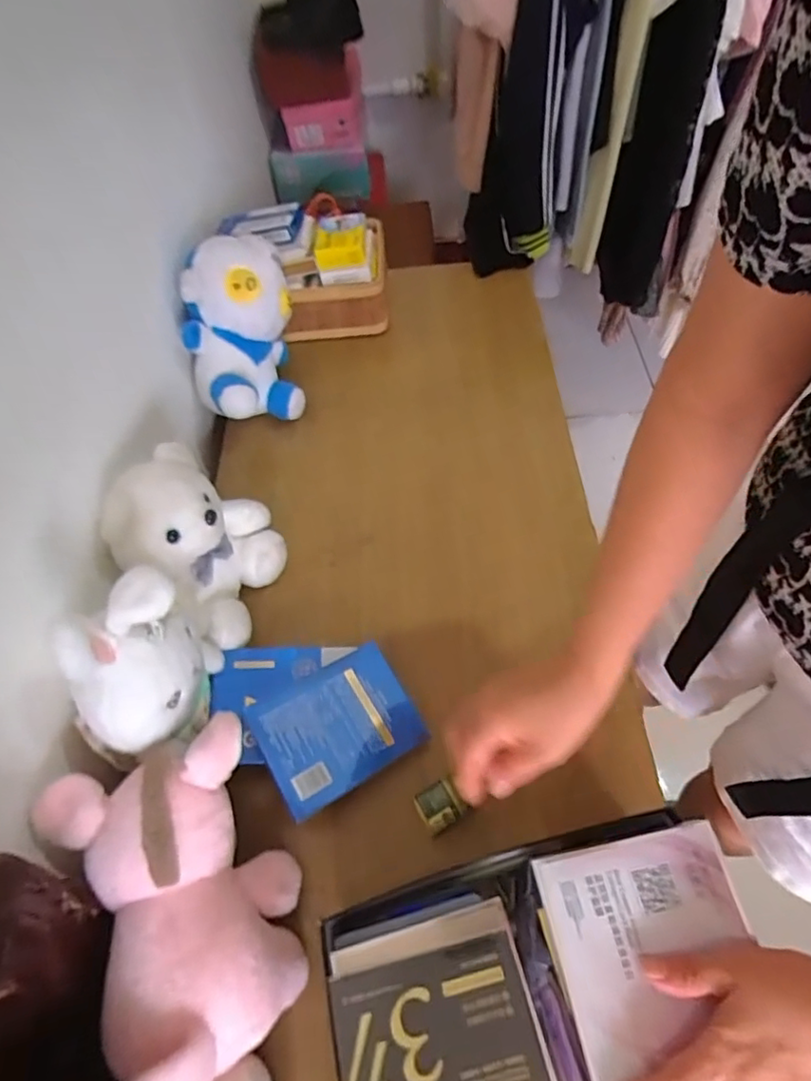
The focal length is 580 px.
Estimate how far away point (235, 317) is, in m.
0.751
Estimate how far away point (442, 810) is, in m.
0.540
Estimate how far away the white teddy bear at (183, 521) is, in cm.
64.4
